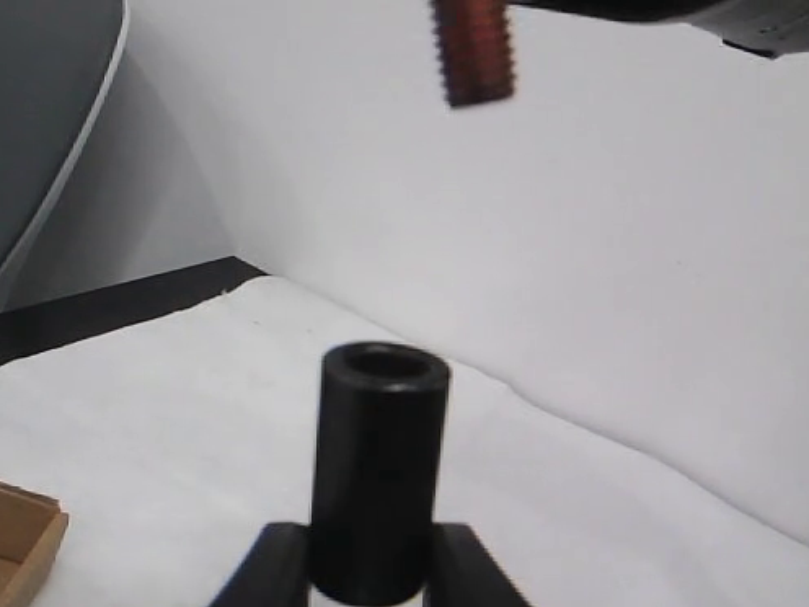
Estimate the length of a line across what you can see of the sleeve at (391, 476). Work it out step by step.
True size ≈ 1.7 cm
Endpoints: (316, 469), (436, 481)
Size in the image = √((436 - 316)² + (481 - 469)²) = 121 px
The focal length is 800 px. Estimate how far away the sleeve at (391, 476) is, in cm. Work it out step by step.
Distance = focal length · true size / size in the image = 800 · 1.7 / 121 = 11.2 cm
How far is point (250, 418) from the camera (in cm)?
61.4
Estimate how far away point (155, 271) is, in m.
0.962
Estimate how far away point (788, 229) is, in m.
0.623
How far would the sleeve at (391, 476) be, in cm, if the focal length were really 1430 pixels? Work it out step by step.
Distance = focal length · true size / size in the image = 1430 · 1.7 / 121 = 20.1 cm
